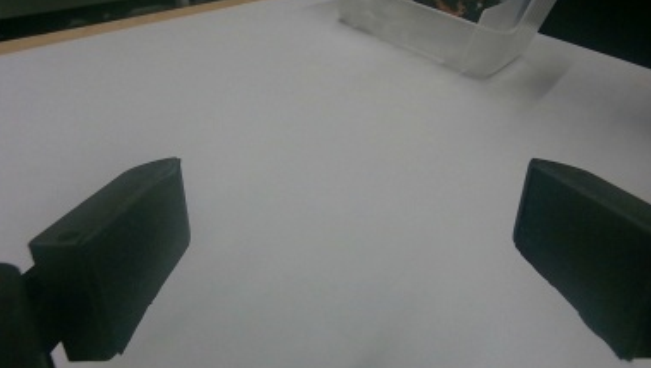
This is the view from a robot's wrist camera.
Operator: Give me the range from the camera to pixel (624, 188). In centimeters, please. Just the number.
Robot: 28.6
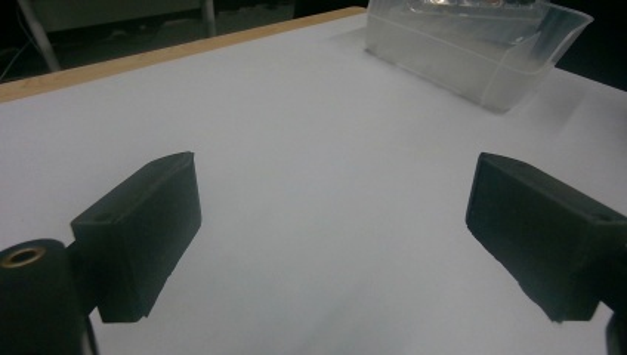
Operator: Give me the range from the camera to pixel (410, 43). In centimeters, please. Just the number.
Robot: 40.1
